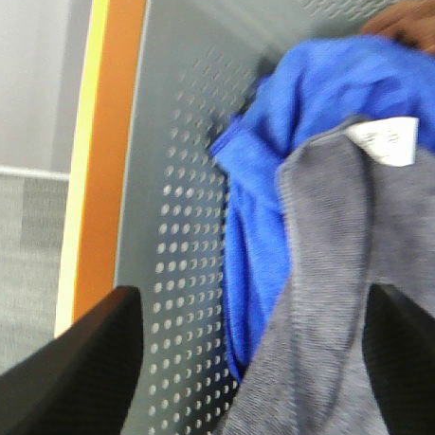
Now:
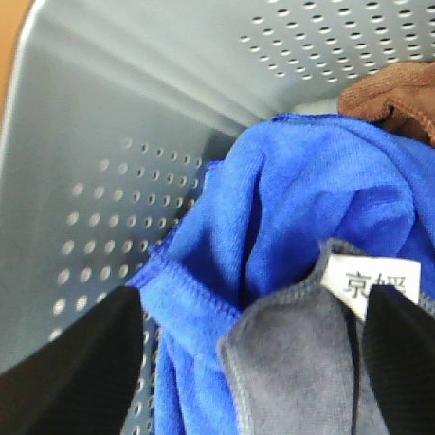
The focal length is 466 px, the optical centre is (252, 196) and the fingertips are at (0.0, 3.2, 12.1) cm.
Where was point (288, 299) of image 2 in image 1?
[323, 141]
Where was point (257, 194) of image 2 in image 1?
[299, 91]
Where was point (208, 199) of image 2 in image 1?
[265, 95]
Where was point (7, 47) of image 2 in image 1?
out of view
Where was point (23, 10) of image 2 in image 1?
out of view
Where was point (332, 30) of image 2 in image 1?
out of view
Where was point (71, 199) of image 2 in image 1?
[177, 82]
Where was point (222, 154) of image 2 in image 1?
[270, 74]
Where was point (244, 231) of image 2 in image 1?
[292, 115]
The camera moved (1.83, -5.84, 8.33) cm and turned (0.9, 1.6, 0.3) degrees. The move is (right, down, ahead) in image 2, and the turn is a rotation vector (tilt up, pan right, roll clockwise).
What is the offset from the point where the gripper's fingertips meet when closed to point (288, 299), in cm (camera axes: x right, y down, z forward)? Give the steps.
Match in image 1: (323, 141)
Lens distortion: small
Without the rotation = (323, 141) rotated by (-0.9, -1.6, -0.3) degrees = (309, 148)
Disparity in y = 148 - 299 = -151 px
Pixels from centre = 148 - 196 = -48 px
Depth = (focal length * move down - pixels from centre * move ahead) / disparity = (466 * (-5.84) - (-48) * 8.33) / (-151) = (-2721.44 - (-399.84)) / (-151) = -2321.6 / (-151) = 15.4 cm
Right of the camera = (x - centre x) * depth / focal length = (288 - 252) * 15.4 / 466 = 1.2 cm
Down from the camera = (y - centre y) * depth / focal length = (299 - 196) * 15.4 / 466 = 3.4 cm
Offset = (right, down, depth) - fingertips = (1.2, 3.4, 15.4) - (0.0, 3.2, 12.1) = (1.2, 0.2, 3.3) cm
Is that point where the fingertips would close? no
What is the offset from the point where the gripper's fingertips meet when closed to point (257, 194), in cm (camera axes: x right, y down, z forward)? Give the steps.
Match in image 1: (299, 91)
Lens distortion: small
Without the rotation = (299, 91) rotated by (-0.9, -1.6, -0.3) degrees = (285, 99)
Disparity in y = 99 - 194 = -95 px
Pixels from centre = 99 - 196 = -97 px
Depth = (focal length * move down - pixels from centre * move ahead) / disparity = (466 * (-5.84) - (-97) * 8.33) / (-95) = (-2721.44 - (-808.01)) / (-95) = -1913.43 / (-95) = 20.1 cm
Right of the camera = (x - centre x) * depth / focal length = (257 - 252) * 20.1 / 466 = 0.2 cm
Down from the camera = (y - centre y) * depth / focal length = (194 - 196) * 20.1 / 466 = -0.1 cm
Offset = (right, down, depth) - fingertips = (0.2, -0.1, 20.1) - (0.0, 3.2, 12.1) = (0.2, -3.3, 8.0) cm
Is that point where the fingertips would close? no
